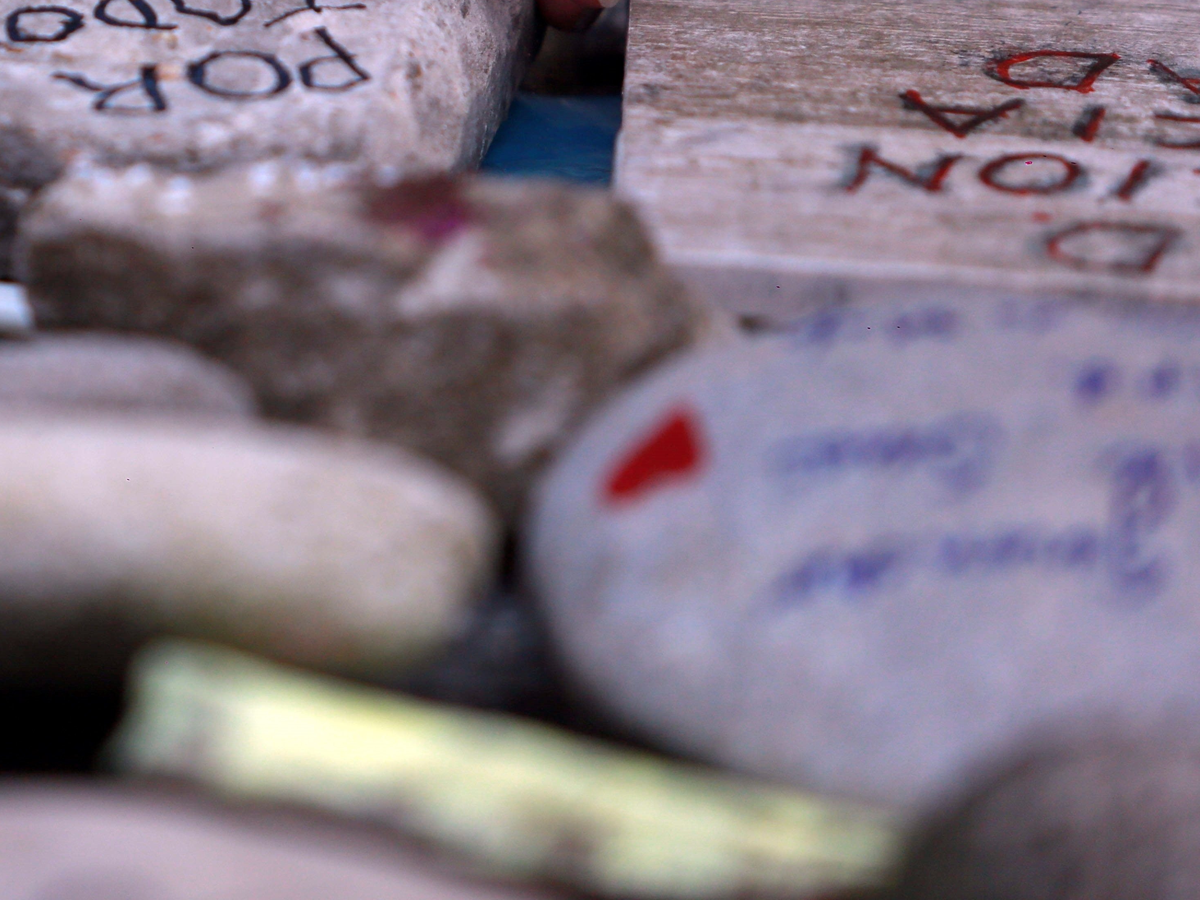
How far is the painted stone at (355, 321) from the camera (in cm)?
122.5
